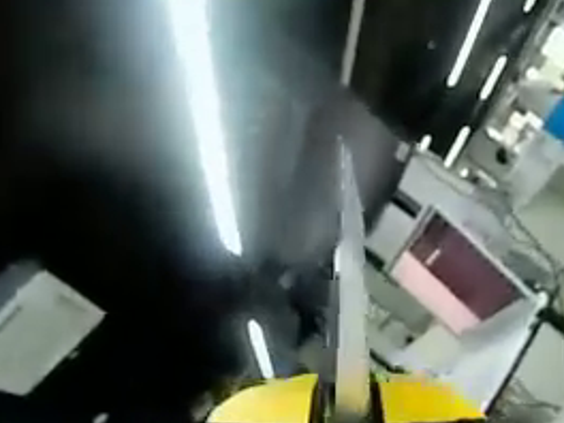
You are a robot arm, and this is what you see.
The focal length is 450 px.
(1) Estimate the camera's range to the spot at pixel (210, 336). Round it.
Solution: 4.6 meters.
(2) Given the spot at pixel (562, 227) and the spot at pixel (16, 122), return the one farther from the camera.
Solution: The spot at pixel (562, 227).
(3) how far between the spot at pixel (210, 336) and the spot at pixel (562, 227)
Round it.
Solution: 3.5 meters.
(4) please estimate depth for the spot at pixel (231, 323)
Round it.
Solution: 4.6 meters.
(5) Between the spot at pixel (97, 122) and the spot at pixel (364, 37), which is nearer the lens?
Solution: The spot at pixel (97, 122).
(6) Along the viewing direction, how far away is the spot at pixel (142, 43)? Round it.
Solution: 2.3 meters.
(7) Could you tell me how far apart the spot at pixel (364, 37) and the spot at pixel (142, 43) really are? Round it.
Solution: 2.1 meters.
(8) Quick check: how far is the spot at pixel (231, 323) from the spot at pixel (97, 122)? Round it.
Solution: 2.7 meters.
